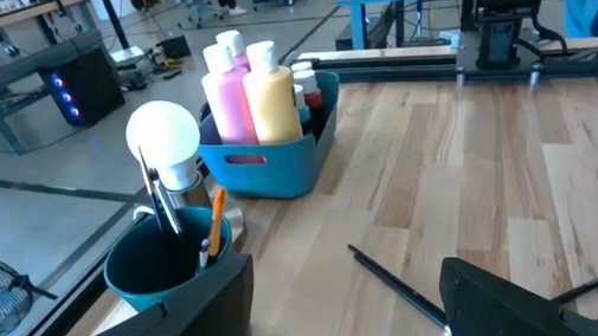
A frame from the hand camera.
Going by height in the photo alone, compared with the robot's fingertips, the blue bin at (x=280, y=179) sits higher.
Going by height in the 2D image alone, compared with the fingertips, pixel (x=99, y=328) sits lower.
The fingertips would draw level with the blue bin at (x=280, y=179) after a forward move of 12.3 inches.
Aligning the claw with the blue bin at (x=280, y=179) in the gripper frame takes 1.9 inches left and 2.1 inches down.
